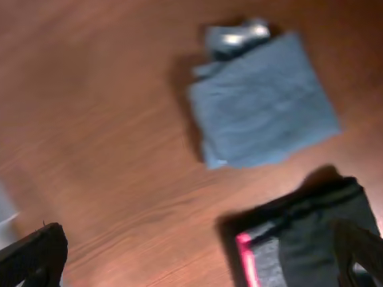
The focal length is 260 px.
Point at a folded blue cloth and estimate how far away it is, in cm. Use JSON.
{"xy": [266, 100], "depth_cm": 31.6}
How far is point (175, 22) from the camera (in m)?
0.36
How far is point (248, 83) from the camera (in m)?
0.31
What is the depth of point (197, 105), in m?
0.31
